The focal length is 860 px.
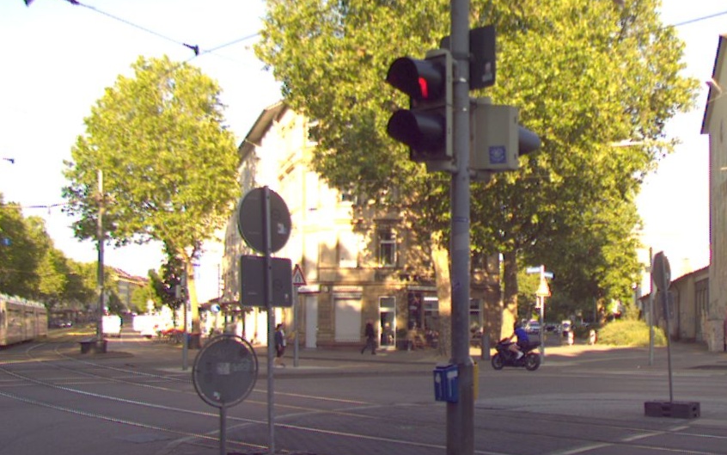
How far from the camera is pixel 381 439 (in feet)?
36.9

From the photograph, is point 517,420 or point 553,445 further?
point 517,420

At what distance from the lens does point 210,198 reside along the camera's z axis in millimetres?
53762

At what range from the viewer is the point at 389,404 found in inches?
651

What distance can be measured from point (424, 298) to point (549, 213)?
39.3 ft

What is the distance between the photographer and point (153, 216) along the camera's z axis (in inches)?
2209

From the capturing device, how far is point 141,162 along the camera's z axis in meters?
55.0

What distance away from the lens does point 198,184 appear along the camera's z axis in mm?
53292

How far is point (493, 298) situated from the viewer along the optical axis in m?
53.1

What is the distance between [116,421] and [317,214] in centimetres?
3601

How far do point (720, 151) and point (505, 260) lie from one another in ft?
40.0

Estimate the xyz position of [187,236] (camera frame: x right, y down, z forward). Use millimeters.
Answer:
(-10964, 687, 56285)

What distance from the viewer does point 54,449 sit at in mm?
10719

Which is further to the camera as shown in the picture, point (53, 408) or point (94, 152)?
point (94, 152)

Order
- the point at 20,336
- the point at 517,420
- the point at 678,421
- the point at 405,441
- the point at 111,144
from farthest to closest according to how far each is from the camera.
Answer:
the point at 20,336, the point at 111,144, the point at 517,420, the point at 678,421, the point at 405,441

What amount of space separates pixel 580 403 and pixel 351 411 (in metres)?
4.36

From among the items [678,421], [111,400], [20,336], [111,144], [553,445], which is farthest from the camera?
[20,336]

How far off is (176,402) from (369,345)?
2678 centimetres

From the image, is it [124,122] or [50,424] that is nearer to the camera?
[50,424]

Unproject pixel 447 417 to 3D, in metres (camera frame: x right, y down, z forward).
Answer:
(1.39, 3.04, 13.91)

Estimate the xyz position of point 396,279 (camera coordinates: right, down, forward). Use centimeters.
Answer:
(196, 286, 4881)

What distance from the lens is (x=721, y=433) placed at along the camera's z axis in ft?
36.2

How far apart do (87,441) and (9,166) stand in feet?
42.6
